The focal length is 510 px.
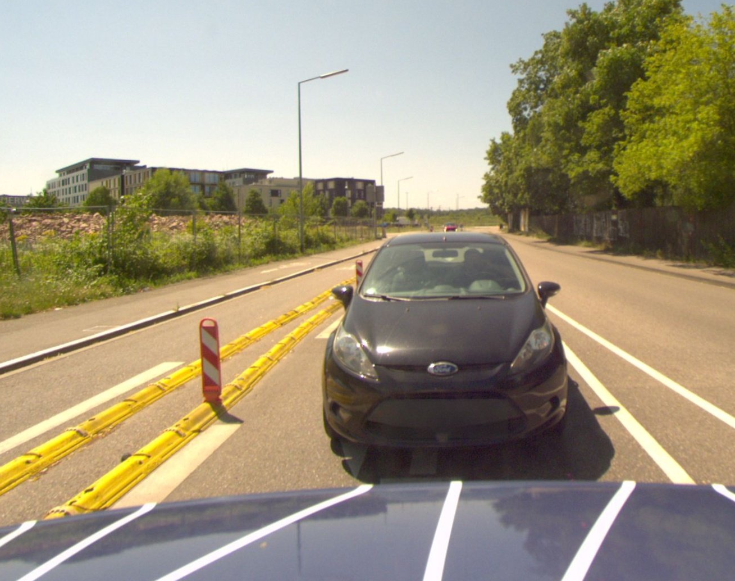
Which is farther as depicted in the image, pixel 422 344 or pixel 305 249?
pixel 305 249

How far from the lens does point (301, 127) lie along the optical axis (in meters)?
24.5

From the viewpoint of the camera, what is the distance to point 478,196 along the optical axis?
210 feet

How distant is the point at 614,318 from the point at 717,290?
5554mm

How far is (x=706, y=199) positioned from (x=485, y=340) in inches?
619

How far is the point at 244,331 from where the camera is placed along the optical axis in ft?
29.2

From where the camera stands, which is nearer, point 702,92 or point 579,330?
point 579,330

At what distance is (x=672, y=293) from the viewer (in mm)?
11252

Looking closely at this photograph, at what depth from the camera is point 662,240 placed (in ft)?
62.4

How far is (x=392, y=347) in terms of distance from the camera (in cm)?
350

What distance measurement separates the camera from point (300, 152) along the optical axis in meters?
24.6

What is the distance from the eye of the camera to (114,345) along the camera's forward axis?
840 centimetres

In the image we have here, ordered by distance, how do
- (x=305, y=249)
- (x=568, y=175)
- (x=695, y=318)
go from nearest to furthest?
1. (x=695, y=318)
2. (x=568, y=175)
3. (x=305, y=249)

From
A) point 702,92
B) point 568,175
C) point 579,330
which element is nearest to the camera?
point 579,330

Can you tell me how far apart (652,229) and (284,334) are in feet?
58.6

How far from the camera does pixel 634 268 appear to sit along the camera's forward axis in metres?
16.4

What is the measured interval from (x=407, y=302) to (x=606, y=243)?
912 inches

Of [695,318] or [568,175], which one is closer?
[695,318]

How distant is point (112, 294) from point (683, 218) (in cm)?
1831

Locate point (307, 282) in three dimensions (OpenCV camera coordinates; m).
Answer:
(-1.59, -0.28, 15.74)

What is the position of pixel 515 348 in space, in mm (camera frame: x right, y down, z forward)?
(995, 376, 3306)

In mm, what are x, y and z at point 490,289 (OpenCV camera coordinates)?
(1237, -10, 4910)

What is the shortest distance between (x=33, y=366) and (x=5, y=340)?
2.00 metres
